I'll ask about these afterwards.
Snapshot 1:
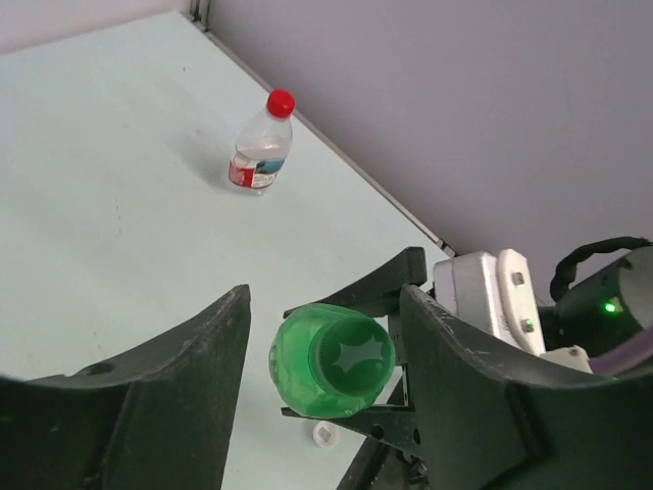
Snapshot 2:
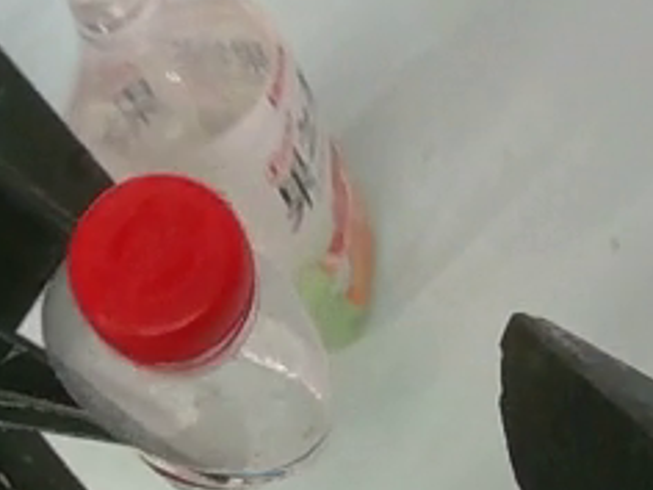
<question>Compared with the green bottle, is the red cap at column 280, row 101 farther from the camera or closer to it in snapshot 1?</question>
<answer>farther</answer>
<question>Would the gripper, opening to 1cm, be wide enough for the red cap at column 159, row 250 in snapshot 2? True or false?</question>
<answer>False.</answer>
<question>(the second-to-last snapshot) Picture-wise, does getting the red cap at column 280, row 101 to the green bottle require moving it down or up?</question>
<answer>down</answer>
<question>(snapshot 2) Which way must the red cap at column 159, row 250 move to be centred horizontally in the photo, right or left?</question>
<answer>right</answer>
